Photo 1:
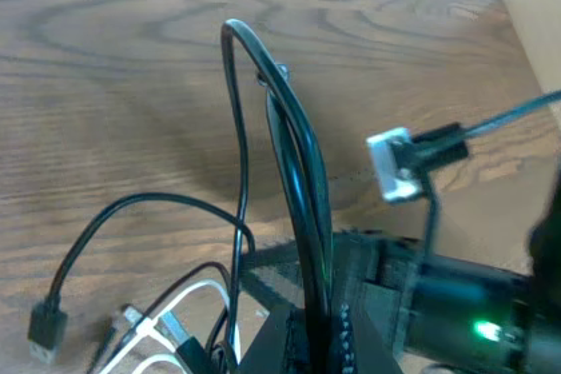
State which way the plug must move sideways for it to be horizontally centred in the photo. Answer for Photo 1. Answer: Right.
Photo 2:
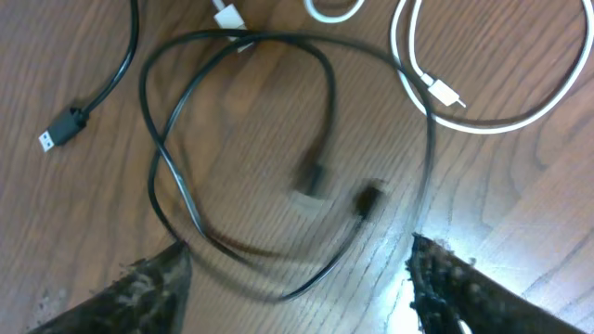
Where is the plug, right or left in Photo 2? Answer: Left.
